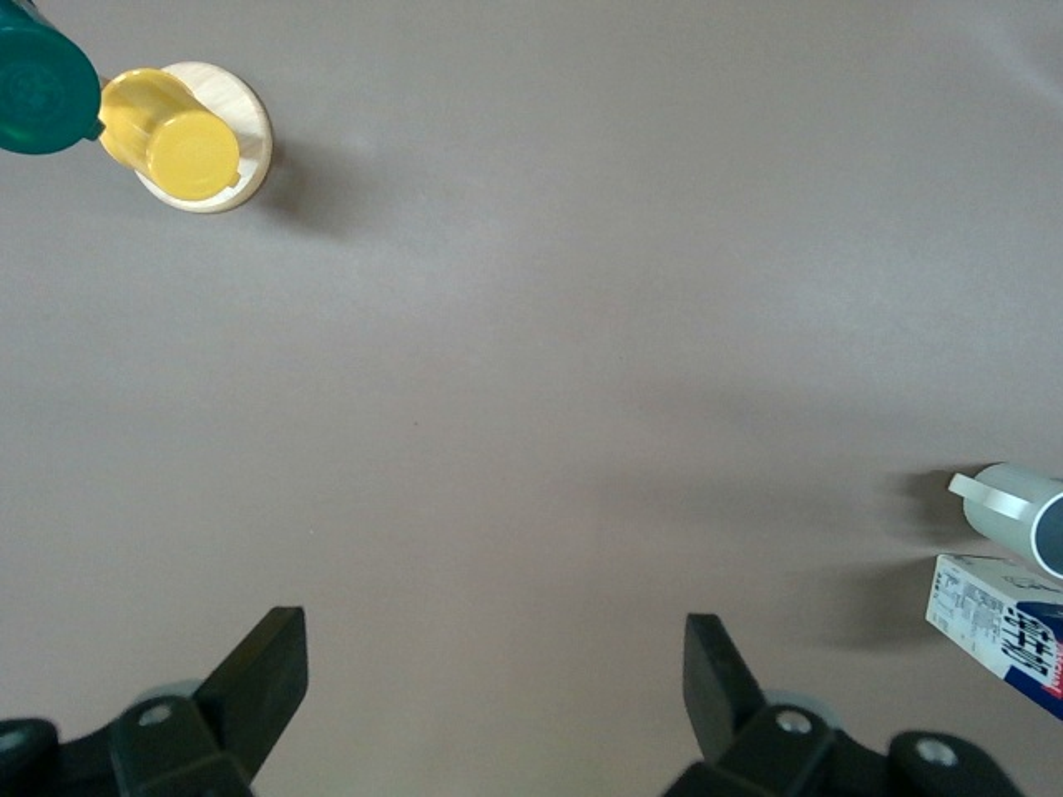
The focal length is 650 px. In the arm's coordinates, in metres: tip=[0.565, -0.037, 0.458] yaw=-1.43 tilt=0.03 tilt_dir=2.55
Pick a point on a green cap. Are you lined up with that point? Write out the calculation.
Green cap: at (50, 82)
Going straight down, the gripper lands at: (537, 415)
Error right in the picture ≈ -0.239 m
Error up in the picture ≈ 0.212 m
Picture right, in the arm's axes = (cos(yaw), sin(yaw)) = (cos(-1.43), sin(-1.43)) = (0.140, -0.990)
Picture up, in the arm's axes = (-sin(yaw), cos(yaw)) = (0.990, 0.140)
Move = error right · picture right + error up · picture up = -0.239 · (0.140, -0.990) + 0.212 · (0.990, 0.140) = (0.176, 0.266) m
New position = tip + move = (0.565, -0.037) + (0.176, 0.266) = (0.741, 0.229) m
Length of the move = √(0.176² + 0.266²) = 0.319 m
Lined up (within 0.02 m)? 0.319 ≥ 0.02, so no
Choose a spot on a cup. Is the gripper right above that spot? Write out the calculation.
Cup: at (160, 132)
Going straight down, the gripper lands at: (537, 415)
Error right in the picture ≈ -0.248 m
Error up in the picture ≈ 0.219 m
Picture right, in the arm's axes = (cos(yaw), sin(yaw)) = (cos(-1.43), sin(-1.43)) = (0.140, -0.990)
Picture up, in the arm's axes = (-sin(yaw), cos(yaw)) = (0.990, 0.140)
Move = error right · picture right + error up · picture up = -0.248 · (0.140, -0.990) + 0.219 · (0.990, 0.140) = (0.182, 0.276) m
New position = tip + move = (0.565, -0.037) + (0.182, 0.276) = (0.747, 0.239) m
Length of the move = √(0.182² + 0.276²) = 0.331 m
Lined up (within 0.02 m)? 0.331 ≥ 0.02, so no
